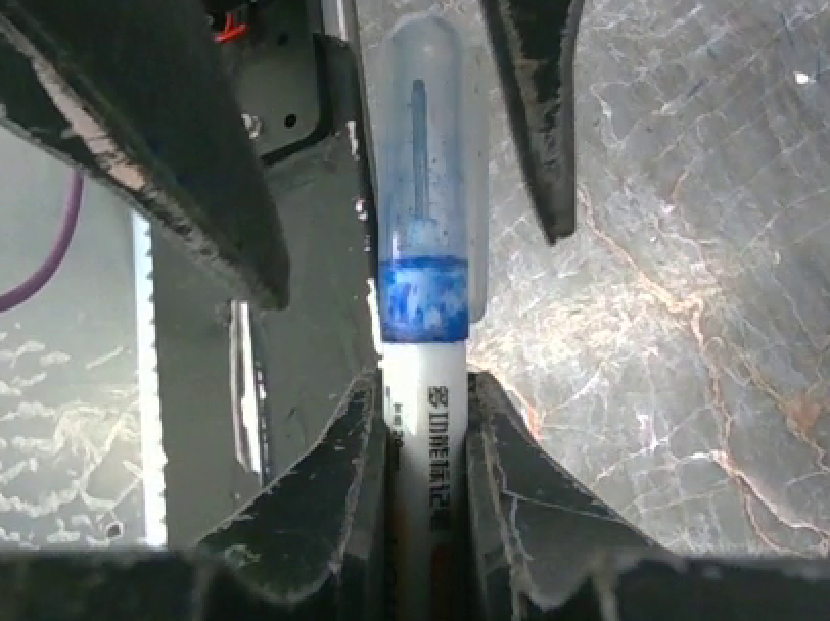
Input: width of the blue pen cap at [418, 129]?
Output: About 1 centimeter across.
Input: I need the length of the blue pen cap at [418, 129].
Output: Estimated 4 centimeters.
